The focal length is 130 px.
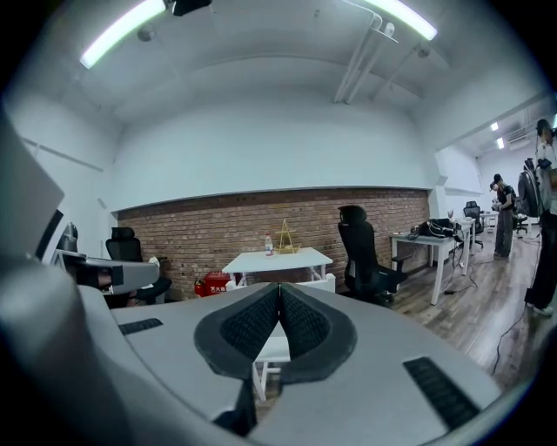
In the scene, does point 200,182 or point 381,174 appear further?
point 381,174

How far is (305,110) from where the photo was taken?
4.745 feet

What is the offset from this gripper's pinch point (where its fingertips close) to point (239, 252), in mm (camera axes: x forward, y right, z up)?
(1348, -443, -333)

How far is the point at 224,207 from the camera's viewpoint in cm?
148.0

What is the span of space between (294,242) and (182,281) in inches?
60.54

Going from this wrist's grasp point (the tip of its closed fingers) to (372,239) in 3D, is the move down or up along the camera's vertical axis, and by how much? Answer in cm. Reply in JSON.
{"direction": "down", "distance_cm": 11.6}

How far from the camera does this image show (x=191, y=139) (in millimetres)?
1359

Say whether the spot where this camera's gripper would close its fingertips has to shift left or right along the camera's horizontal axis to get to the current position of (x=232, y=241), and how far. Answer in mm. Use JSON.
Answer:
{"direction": "left", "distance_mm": 525}

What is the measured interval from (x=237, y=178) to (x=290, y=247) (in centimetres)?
93.7

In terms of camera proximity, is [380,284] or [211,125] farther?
[211,125]

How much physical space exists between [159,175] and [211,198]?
2.659ft

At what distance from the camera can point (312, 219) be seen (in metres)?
1.514

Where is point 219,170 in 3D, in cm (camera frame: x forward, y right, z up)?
(136.3, -66.6, 54.2)

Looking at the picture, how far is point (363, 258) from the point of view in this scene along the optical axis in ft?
3.376

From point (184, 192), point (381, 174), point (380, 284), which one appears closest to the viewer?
point (380, 284)

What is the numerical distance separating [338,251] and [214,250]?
149.4 cm

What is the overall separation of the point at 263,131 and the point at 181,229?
5.167 ft

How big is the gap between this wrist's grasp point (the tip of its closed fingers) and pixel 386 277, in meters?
1.356

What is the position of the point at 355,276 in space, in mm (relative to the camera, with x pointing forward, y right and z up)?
(1060, 705, -535)

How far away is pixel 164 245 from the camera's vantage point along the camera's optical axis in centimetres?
141.2

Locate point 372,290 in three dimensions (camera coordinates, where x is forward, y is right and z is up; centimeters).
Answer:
(91.6, 80.1, -62.1)

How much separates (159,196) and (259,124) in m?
1.542

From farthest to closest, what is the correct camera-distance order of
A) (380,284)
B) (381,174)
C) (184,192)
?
(381,174), (184,192), (380,284)

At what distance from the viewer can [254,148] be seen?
1.391 metres

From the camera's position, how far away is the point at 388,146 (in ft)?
4.895

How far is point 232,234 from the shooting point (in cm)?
146.5
